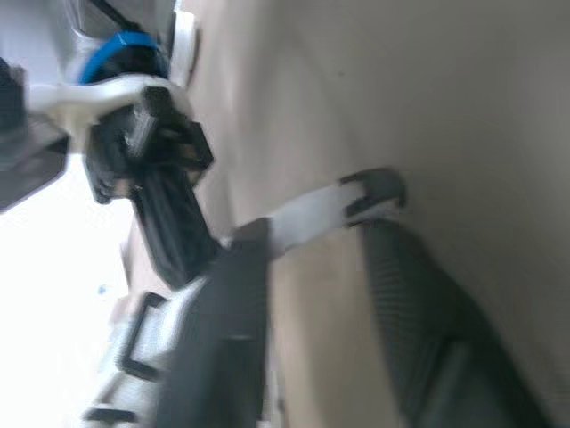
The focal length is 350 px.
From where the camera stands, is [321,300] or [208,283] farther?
[321,300]

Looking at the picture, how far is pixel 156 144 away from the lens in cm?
16.7

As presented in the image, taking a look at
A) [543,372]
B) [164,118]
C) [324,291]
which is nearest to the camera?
[543,372]

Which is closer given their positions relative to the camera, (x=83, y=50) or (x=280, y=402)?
(x=280, y=402)

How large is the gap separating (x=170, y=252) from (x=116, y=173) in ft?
0.157

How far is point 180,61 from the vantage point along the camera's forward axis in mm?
372

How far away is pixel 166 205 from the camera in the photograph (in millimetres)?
162

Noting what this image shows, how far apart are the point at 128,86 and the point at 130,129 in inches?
0.95

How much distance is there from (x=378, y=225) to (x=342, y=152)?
0.140ft

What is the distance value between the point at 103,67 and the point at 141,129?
0.200 ft

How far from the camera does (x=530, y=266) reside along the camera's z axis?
67mm

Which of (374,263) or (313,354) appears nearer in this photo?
(374,263)

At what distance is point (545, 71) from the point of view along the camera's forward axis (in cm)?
6.9

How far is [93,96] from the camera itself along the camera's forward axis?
16.8cm

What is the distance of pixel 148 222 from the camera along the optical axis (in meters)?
0.166

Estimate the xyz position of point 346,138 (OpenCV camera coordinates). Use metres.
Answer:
(0.021, -0.026, 0.123)

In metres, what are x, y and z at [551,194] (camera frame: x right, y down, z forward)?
(0.050, -0.003, 0.065)

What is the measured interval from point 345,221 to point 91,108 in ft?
0.463

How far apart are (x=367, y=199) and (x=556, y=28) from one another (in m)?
0.051

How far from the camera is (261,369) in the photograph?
0.065m

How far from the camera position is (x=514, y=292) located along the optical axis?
6.9 cm

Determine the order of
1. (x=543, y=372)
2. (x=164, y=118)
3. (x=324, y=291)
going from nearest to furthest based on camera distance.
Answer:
(x=543, y=372), (x=324, y=291), (x=164, y=118)

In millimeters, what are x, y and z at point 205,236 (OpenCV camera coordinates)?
(-37, 11, 163)
